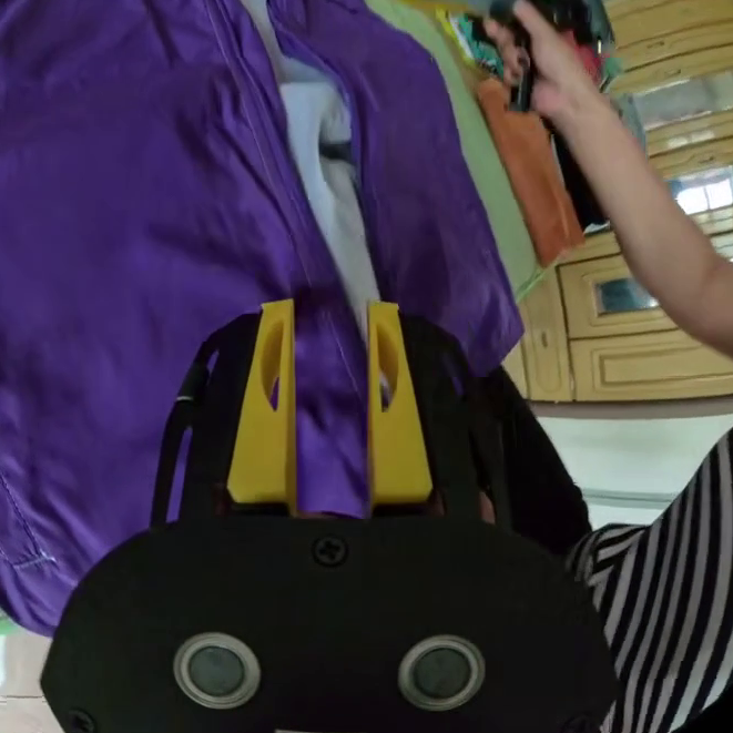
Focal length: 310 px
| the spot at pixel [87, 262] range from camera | 110 millimetres. |
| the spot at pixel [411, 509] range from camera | 70 millimetres. |
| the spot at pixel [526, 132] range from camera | 541 millimetres. |
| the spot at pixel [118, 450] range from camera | 124 millimetres. |
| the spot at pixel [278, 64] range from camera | 164 millimetres. |
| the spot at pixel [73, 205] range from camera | 100 millimetres. |
